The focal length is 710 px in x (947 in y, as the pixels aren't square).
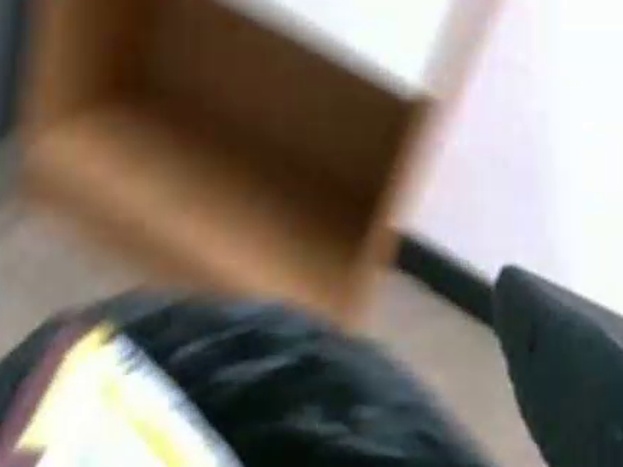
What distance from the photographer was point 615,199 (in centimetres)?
94.3

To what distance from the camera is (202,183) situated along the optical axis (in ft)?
2.66

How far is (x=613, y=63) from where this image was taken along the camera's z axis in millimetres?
902

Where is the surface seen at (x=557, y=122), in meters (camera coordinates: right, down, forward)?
(0.293, -0.099, 0.932)

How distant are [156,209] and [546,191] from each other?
1.654 ft

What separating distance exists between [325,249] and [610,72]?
374mm

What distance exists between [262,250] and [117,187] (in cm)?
16.6

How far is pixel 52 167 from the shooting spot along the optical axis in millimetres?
722

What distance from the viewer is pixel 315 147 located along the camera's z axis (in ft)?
3.14

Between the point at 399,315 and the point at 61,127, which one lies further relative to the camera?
the point at 399,315

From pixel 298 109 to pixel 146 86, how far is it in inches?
7.98

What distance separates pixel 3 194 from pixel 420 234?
551 millimetres

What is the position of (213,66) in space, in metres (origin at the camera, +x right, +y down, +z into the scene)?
(-0.135, -0.167, 0.948)

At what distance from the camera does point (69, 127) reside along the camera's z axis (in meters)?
0.77

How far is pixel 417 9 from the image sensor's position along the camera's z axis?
600mm

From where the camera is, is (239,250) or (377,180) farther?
(377,180)

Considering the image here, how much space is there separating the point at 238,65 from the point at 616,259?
0.52 m

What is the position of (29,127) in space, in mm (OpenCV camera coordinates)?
(-295, -84, 703)

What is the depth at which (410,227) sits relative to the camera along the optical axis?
1.00 metres

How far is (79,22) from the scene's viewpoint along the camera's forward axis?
0.73 m
